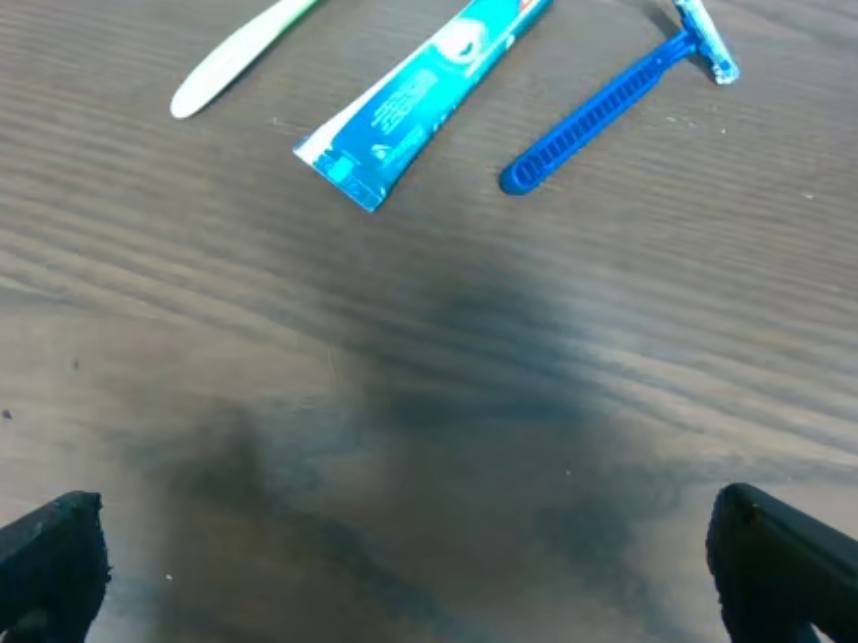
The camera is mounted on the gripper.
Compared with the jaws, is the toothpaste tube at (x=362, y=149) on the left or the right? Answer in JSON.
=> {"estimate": "left"}
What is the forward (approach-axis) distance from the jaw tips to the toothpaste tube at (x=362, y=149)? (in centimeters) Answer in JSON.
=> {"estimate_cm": 13.7}
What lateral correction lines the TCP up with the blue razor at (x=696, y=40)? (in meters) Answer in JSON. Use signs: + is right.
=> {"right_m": 0.116}
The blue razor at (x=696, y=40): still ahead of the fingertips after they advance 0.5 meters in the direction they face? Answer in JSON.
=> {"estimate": false}
